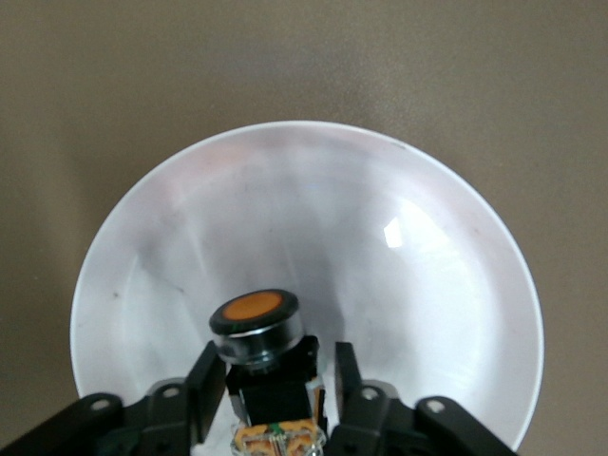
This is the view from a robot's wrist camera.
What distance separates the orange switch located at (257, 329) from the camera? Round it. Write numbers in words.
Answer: Five inches
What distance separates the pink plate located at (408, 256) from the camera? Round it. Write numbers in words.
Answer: Six inches
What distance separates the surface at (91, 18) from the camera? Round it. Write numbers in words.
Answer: Six inches
